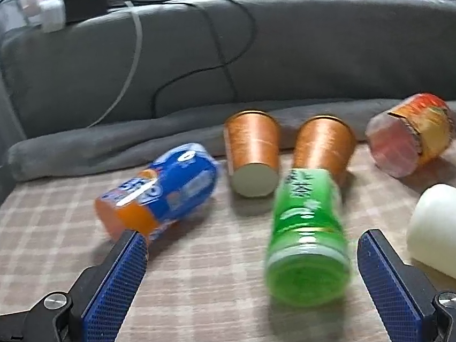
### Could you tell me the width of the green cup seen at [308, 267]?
about 5.6 cm

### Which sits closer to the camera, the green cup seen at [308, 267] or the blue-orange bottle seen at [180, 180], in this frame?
the green cup

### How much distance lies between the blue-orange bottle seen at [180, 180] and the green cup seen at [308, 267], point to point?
about 15.1 cm

